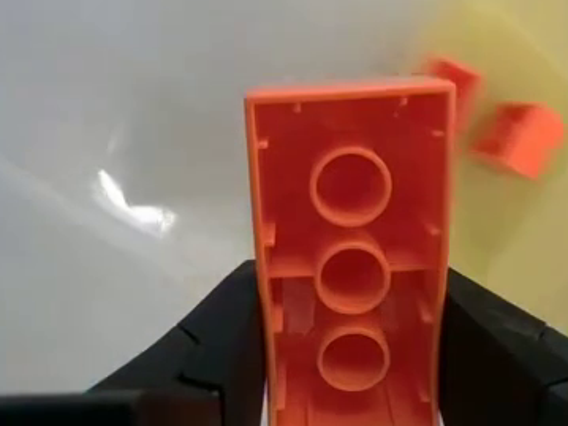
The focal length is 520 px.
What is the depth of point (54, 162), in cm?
24.0
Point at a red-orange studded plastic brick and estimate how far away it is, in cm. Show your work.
Pixel: (347, 141)
Opposite edges: (258, 266), (447, 255)
Span in pixels = sqrt((447 - 258)**2 + (266 - 255)**2) = 189 px
Real span ~ 3.0 cm
Distance = focal length * real span / span in pixels = 520 * 3.0 / 189 = 8.3 cm
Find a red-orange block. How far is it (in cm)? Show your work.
Pixel: (519, 141)
Opposite edges: (503, 166), (539, 105)
Span in pixels = sqrt((539 - 503)**2 + (166 - 105)**2) = 71 px
Real span ~ 3.2 cm
Distance = focal length * real span / span in pixels = 520 * 3.2 / 71 = 23.4 cm
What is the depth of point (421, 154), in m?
0.078
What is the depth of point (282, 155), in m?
0.078
